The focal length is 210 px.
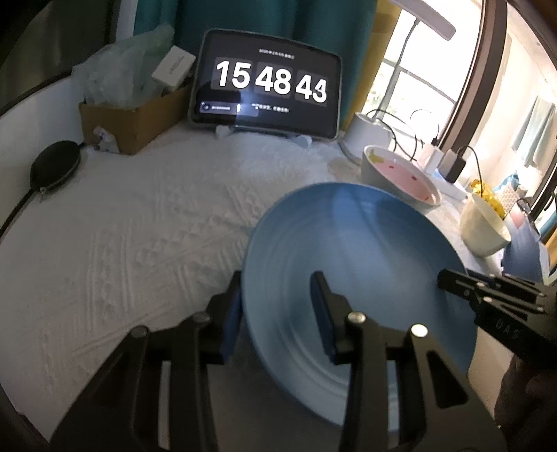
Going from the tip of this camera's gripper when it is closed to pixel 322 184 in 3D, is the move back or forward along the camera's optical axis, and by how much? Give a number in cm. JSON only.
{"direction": "forward", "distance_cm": 3.7}

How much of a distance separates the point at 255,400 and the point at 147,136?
300 mm

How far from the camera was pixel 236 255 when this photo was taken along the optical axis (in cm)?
15.9

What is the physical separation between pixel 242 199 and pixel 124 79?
8.13 inches

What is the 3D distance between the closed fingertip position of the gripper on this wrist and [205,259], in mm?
56

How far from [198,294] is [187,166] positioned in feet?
0.503

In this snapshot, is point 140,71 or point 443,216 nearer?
point 140,71

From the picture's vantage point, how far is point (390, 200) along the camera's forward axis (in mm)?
184

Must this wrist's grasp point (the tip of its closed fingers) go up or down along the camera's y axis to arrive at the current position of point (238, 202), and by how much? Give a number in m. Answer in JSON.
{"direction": "up", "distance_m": 0.056}

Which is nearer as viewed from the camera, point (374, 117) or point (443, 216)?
point (443, 216)

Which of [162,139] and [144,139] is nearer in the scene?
[144,139]

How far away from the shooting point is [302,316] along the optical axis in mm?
121

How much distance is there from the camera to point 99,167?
7.44 inches

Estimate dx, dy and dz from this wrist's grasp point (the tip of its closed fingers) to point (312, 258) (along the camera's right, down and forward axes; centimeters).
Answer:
(2.5, -1.1, 2.0)

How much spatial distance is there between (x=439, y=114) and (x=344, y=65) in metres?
2.095

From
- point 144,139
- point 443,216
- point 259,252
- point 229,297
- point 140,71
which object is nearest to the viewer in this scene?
point 229,297

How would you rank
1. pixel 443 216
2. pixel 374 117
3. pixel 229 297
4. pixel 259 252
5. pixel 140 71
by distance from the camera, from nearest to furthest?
pixel 229 297 → pixel 259 252 → pixel 140 71 → pixel 443 216 → pixel 374 117

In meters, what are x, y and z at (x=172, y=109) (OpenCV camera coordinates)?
(-0.152, -0.167, 0.250)

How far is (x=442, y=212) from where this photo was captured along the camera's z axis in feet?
0.981

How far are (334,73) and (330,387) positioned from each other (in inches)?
16.43

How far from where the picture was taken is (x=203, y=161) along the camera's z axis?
0.234 meters

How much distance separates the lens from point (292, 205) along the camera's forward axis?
0.496ft

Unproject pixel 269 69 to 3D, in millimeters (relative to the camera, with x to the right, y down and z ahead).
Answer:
(-11, -245, 271)

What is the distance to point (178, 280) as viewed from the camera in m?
0.133

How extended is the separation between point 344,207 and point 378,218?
0.124 feet

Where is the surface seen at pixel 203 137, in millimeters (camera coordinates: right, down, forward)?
(-104, -124, 273)

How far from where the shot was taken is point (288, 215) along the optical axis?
0.489 ft
